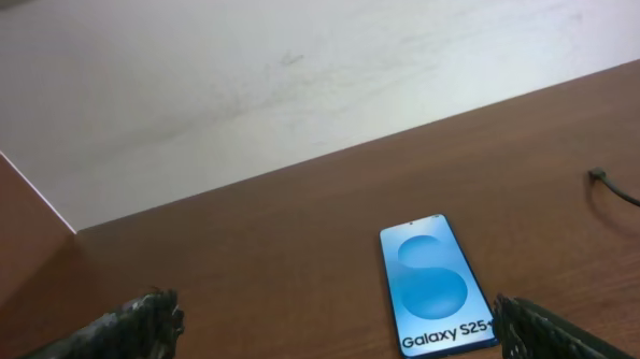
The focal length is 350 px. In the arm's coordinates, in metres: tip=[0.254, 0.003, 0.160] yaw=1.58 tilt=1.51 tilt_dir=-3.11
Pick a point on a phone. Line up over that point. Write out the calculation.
Phone: pixel (441, 310)
Spot straight below the gripper: below the image
Error right in the image ≈ 0.029 m
Error up in the image ≈ 0.136 m
Image right, in the arm's axes = (cos(yaw), sin(yaw)) = (cos(1.58), sin(1.58)) = (-0.009, 1.000)
Image up, in the arm's axes = (-sin(yaw), cos(yaw)) = (-1.000, -0.009)
Move = error right · image right + error up · image up = 0.029 · (-0.009, 1.000) + 0.136 · (-1.000, -0.009) = (-0.136, 0.028) m
Goal = tip + move = (0.254, 0.003) + (-0.136, 0.028) = (0.118, 0.031) m
Length of the move = √((-0.136)² + 0.028²) = 0.139 m
Already lined up (within 0.02 m)? 0.139 ≥ 0.02, so no
